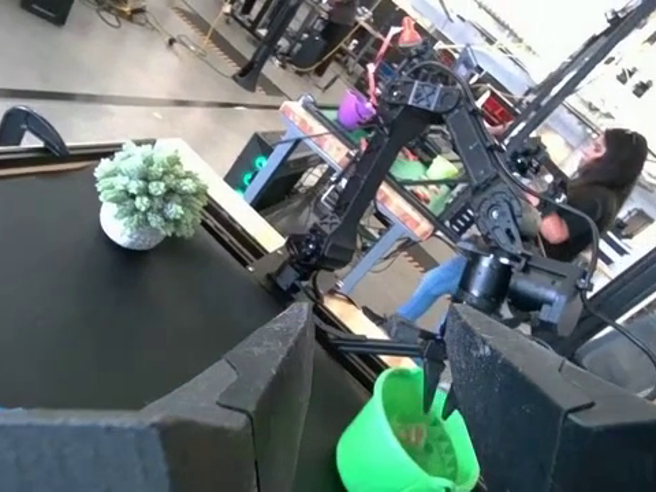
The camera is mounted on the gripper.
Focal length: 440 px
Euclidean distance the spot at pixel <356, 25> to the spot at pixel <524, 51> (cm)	197
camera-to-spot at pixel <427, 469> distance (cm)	59
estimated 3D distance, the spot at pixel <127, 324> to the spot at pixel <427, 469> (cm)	44
